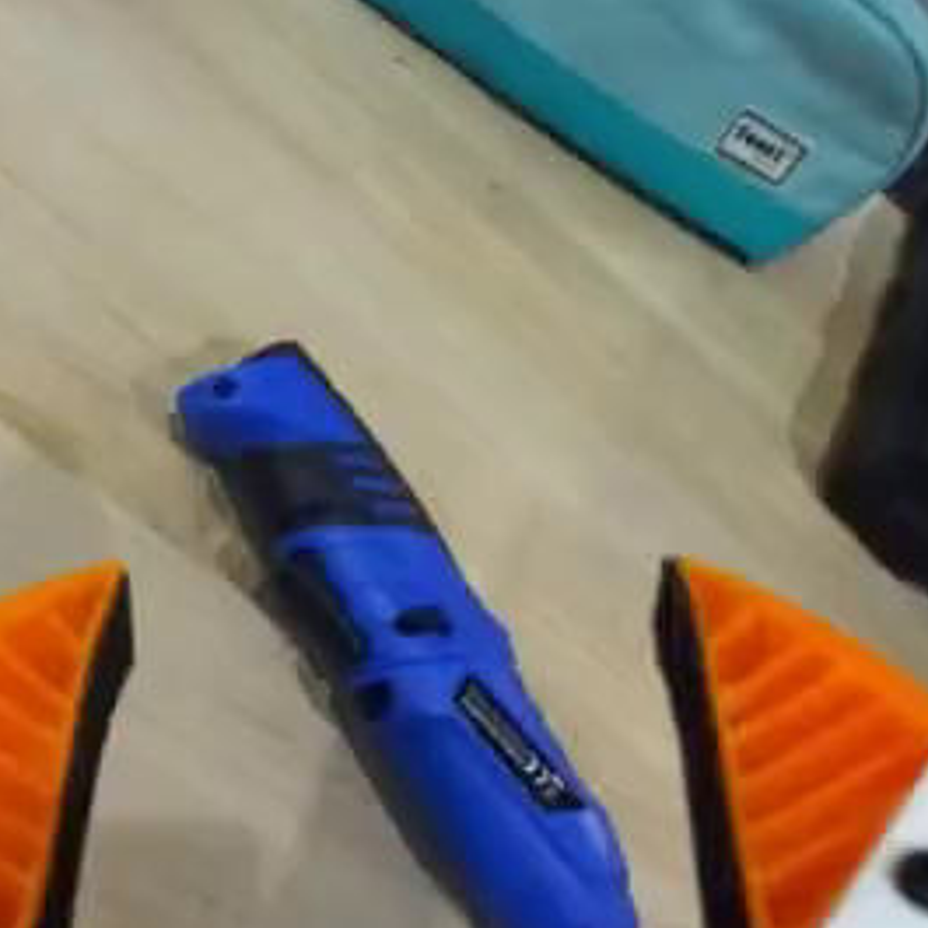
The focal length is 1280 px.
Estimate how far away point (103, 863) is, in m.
0.34
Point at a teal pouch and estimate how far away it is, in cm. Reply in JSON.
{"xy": [698, 36], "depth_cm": 42.6}
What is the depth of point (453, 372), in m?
0.42
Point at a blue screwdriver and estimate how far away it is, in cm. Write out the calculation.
Location: (404, 642)
Edges: (358, 741), (511, 656)
Span in the image = √((511 - 358)² + (741 - 656)²) = 175 px
Real span ≈ 4.7 cm
Depth = focal length × real span / span in the image = 1280 × 4.7 / 175 = 34.4 cm
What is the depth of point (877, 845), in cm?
12.5
